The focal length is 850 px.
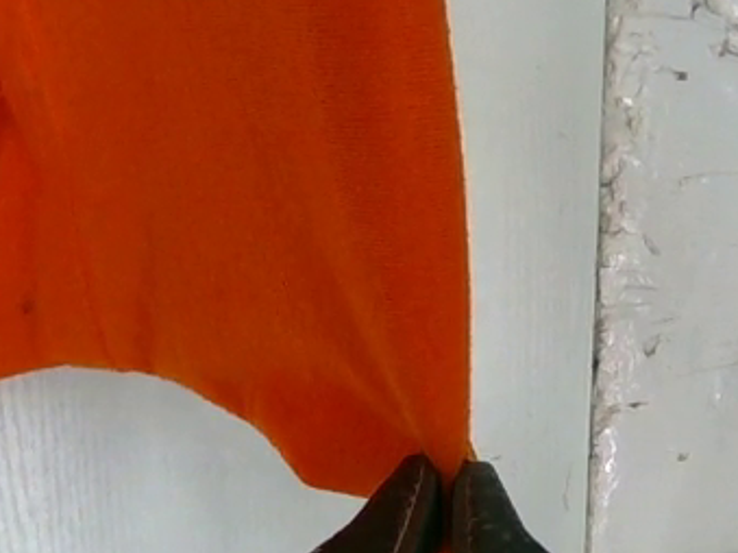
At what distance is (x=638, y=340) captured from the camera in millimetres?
337

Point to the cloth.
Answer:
(164, 129)

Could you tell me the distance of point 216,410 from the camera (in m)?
0.295

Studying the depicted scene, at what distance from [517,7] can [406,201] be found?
202mm

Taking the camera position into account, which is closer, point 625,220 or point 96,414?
point 96,414

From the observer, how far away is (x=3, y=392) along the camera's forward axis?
0.279m

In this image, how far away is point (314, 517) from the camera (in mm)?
307

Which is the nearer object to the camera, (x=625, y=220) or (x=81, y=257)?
(x=81, y=257)

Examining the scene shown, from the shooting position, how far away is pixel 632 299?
13.19 inches

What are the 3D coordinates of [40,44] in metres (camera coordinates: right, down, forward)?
(-0.083, -0.058, 0.238)

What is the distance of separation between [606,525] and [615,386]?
0.196 feet

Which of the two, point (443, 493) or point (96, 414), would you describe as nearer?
point (443, 493)

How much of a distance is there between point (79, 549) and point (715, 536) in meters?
0.261

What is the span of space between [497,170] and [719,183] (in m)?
0.100

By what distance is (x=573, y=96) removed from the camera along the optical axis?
12.68 inches

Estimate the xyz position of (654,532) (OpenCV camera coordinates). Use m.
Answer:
(0.123, 0.110, 0.346)

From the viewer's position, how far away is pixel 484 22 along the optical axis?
311mm

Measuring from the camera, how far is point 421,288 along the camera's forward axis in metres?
0.140
